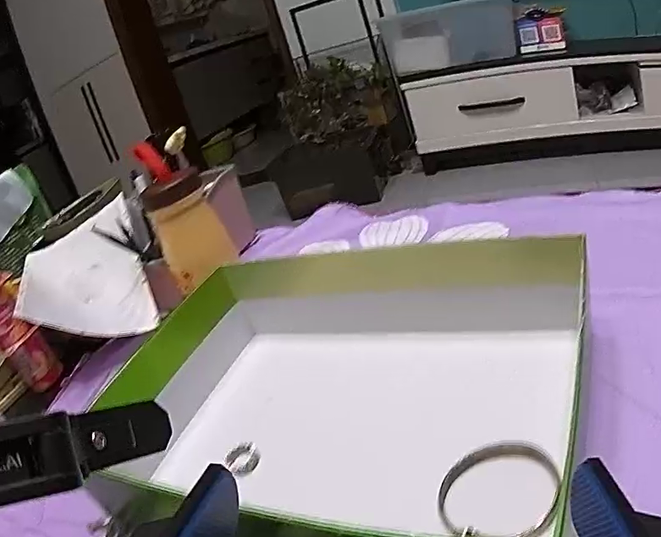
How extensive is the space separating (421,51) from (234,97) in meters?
2.109

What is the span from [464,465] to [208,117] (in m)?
3.342

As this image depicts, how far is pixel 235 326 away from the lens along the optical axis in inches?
16.63

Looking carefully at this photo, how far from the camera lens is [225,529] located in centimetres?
10.5

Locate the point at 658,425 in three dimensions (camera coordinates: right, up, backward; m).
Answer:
(0.174, -0.081, -0.228)

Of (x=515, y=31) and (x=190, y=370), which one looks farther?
(x=515, y=31)

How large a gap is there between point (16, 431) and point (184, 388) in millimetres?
256

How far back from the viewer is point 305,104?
6.665ft

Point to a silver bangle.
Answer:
(500, 490)

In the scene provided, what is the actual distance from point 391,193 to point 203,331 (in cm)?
159.0

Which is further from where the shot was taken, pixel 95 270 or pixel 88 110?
pixel 88 110

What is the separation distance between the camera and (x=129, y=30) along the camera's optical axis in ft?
7.885

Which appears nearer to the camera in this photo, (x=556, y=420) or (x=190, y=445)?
(x=556, y=420)

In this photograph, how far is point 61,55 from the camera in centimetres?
253.9

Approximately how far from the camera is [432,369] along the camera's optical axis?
33.1cm

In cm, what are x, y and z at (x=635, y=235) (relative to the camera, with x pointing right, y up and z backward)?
(25.8, 3.5, -39.1)

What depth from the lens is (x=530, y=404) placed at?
0.275 meters

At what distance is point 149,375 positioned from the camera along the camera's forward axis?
0.340m
